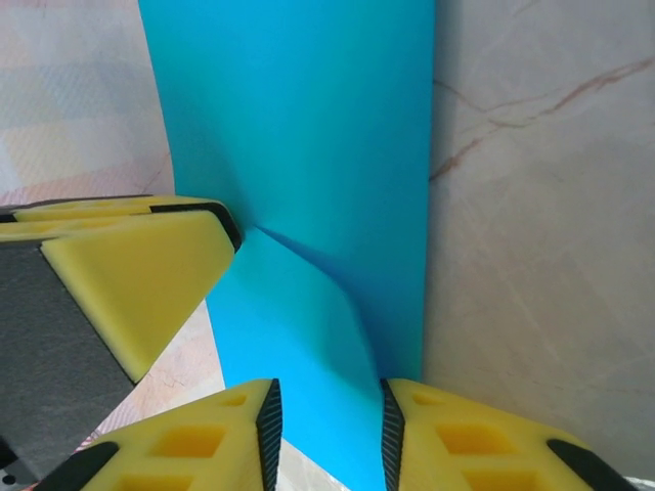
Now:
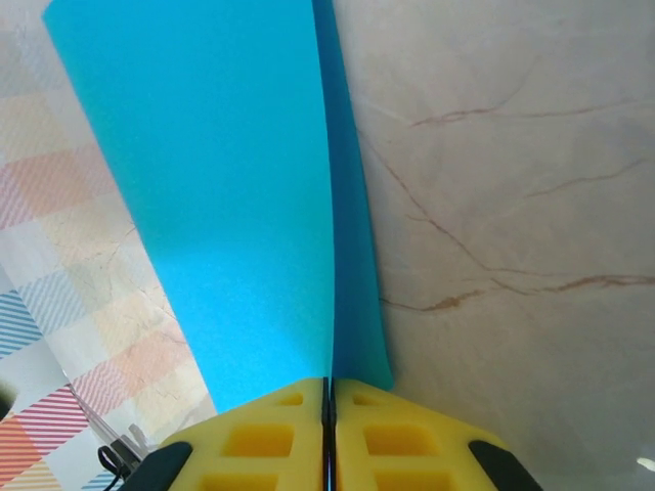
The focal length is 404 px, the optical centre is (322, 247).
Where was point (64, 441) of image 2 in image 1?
hidden
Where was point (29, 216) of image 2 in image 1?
hidden
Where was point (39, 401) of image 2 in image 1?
hidden
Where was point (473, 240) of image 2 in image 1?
[467, 83]
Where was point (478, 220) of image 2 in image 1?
[470, 58]
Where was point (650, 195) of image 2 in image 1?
out of view
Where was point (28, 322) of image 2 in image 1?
hidden
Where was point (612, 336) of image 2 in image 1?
[612, 144]
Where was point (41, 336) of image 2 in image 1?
hidden
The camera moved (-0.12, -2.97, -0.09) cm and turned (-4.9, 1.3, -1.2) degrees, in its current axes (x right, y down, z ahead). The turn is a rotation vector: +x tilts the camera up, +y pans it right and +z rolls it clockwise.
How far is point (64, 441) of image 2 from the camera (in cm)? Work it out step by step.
Match in image 1: hidden, so can't triangulate
Depth ≈ 64.9 cm
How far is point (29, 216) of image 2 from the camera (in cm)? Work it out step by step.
Match in image 1: hidden, so can't triangulate
Depth ≈ 28.2 cm
